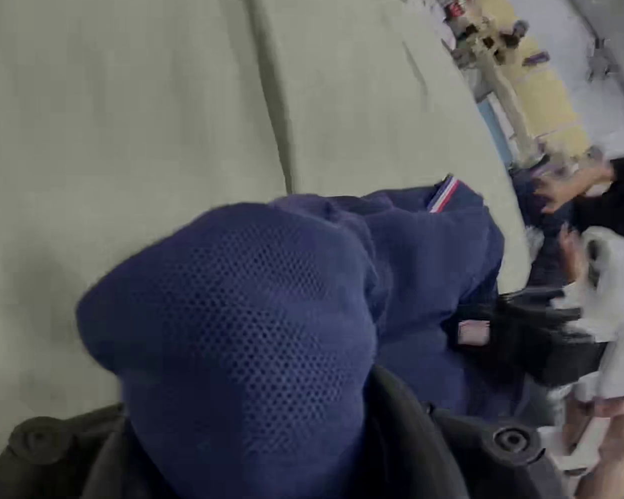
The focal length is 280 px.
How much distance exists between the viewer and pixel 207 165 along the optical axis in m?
0.111

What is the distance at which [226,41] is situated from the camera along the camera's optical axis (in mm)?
126

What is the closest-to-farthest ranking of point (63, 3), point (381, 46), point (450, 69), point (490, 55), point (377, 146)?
point (63, 3) < point (377, 146) < point (381, 46) < point (450, 69) < point (490, 55)

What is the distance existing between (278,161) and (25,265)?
0.120m

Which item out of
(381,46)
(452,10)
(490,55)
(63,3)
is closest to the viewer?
(63,3)

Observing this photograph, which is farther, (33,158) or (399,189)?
(399,189)

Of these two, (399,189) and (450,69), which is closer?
(399,189)

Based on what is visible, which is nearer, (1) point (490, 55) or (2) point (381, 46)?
(2) point (381, 46)

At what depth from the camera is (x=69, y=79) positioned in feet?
0.239

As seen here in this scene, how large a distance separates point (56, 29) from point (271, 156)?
0.428 feet

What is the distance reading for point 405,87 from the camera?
0.263m

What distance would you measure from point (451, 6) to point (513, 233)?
2.887ft

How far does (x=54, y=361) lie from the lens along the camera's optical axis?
6.5 cm

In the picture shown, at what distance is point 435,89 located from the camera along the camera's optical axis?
33.6 centimetres

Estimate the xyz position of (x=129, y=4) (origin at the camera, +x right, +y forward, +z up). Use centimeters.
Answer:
(-9.4, 8.9, 12.9)

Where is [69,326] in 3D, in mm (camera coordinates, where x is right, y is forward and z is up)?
(-80, 71, -30)

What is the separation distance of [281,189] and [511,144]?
96.14 inches

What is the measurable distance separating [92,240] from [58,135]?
0.045 metres

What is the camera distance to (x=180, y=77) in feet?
0.349

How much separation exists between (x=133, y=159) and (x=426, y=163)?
0.237 meters

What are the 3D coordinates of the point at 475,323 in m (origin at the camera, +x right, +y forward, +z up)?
(0.116, 0.179, -0.055)

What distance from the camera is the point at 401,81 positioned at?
260mm

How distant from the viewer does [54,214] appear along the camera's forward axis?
71 millimetres
